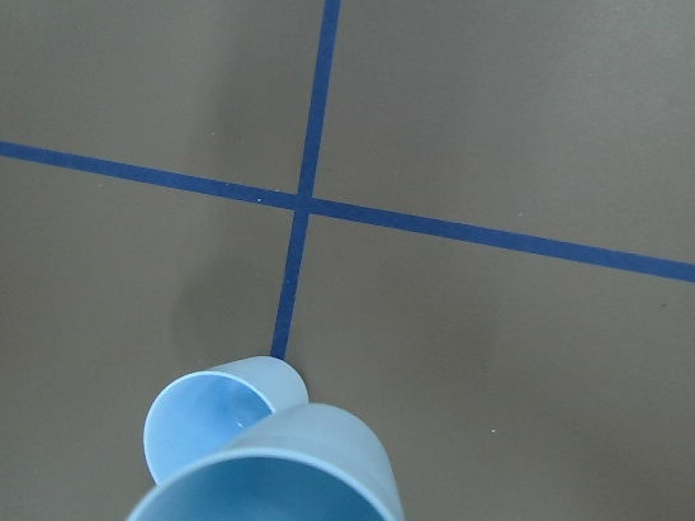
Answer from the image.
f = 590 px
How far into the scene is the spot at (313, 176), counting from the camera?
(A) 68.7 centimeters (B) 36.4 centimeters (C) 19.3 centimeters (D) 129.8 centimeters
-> B
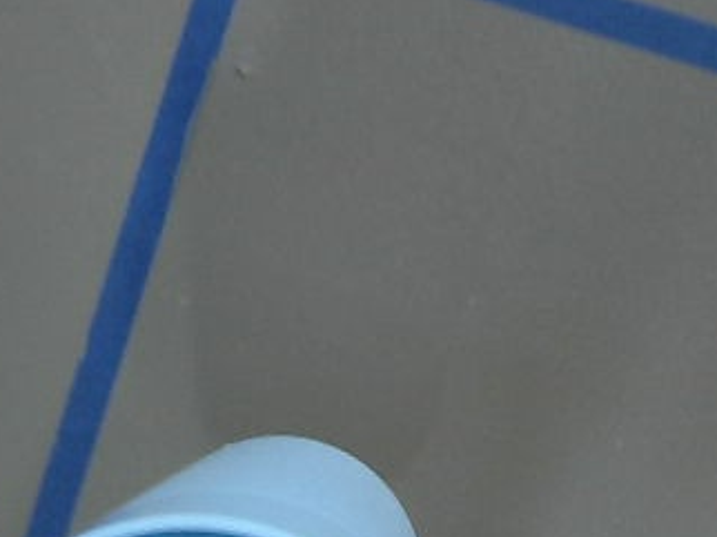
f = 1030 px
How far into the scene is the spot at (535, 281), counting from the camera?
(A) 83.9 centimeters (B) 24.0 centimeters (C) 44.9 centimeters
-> B
